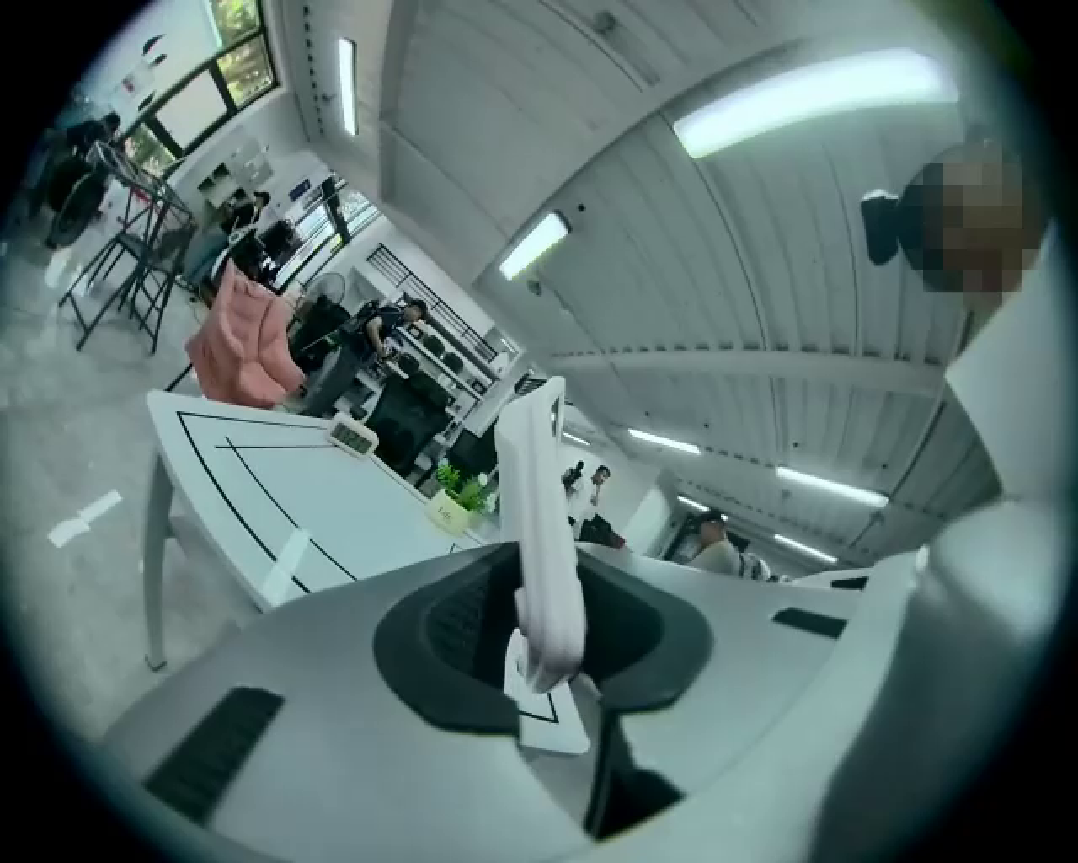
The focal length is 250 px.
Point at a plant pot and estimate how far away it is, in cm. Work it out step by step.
Position in the image: (447, 513)
Edge pixels: (431, 498), (466, 530)
Apparent size = sqrt((466 - 431)**2 + (530 - 498)**2) = 47 px
True size ~ 12.8 cm
Depth = focal length * true size / apparent size = 250 * 12.8 / 47 = 68.1 cm
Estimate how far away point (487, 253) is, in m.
2.811
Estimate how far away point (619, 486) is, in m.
5.019
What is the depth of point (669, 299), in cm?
194.6
